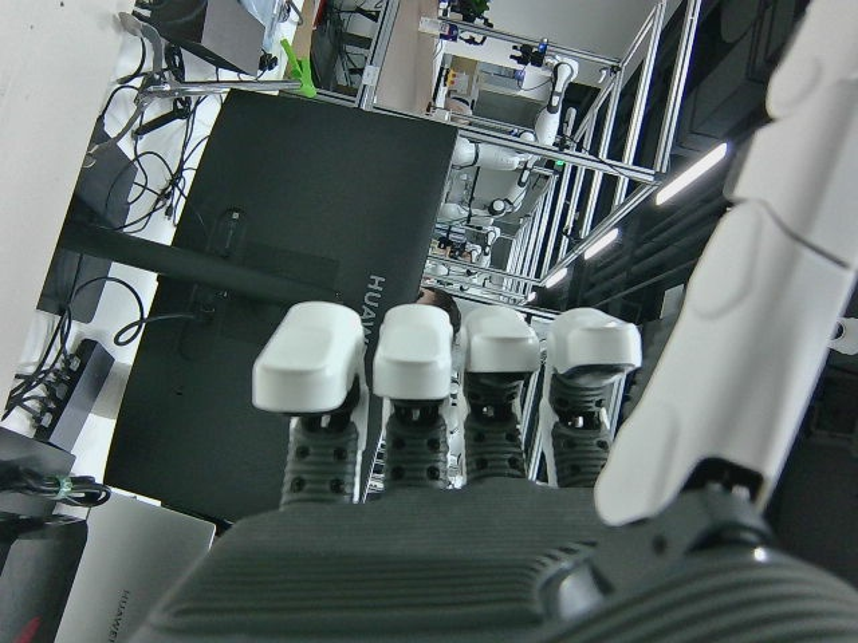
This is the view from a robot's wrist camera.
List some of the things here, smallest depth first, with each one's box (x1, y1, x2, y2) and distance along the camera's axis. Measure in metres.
1. black cable: [0, 466, 111, 508]; 0.714 m
2. black computer monitor: [106, 92, 456, 521]; 0.767 m
3. black power strip: [35, 339, 114, 451]; 0.788 m
4. silver laptop: [55, 493, 214, 643]; 0.867 m

